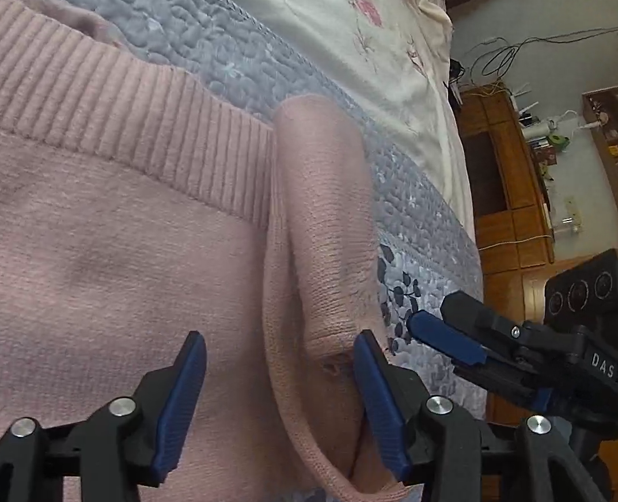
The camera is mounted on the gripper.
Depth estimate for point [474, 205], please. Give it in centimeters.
188.4 cm

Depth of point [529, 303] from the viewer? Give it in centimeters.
148.9 cm

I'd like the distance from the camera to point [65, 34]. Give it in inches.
5.4 in

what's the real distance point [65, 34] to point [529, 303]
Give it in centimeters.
186.6 cm

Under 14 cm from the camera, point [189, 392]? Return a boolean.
True

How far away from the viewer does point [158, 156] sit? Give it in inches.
6.6 in

